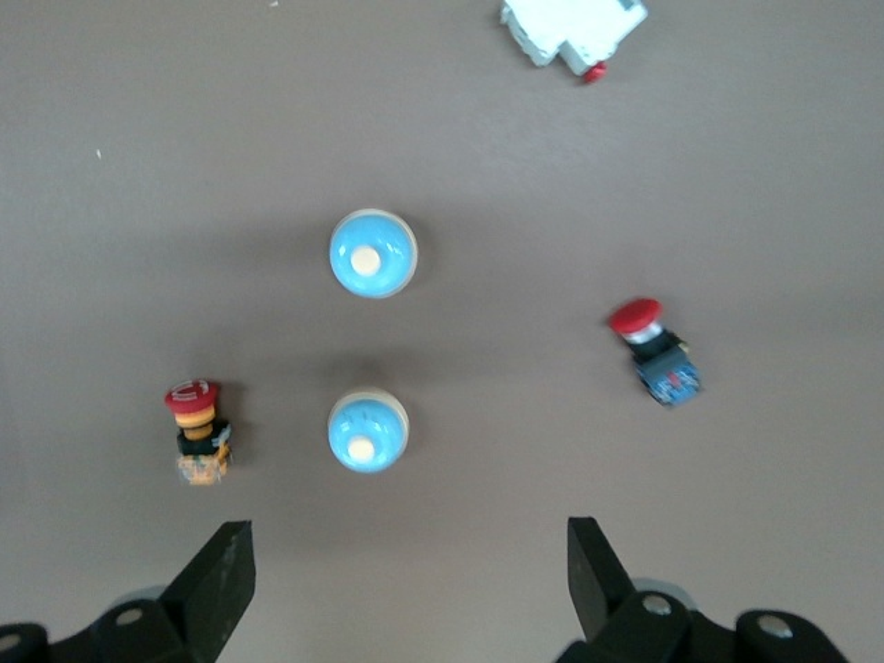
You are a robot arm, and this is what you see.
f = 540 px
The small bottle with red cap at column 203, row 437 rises 0.034 meters from the table.
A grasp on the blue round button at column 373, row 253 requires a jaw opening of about 0.059 meters.
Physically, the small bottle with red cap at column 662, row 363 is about 0.083 meters in length.
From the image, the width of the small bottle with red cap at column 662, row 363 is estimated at 0.038 meters.
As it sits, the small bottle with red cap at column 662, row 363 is 0.031 meters tall.
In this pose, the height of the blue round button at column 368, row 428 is 0.043 meters.
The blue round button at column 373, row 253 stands 0.040 meters high.
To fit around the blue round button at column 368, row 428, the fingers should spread 0.060 meters.
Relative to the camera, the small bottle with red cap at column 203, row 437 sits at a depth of 0.420 meters.
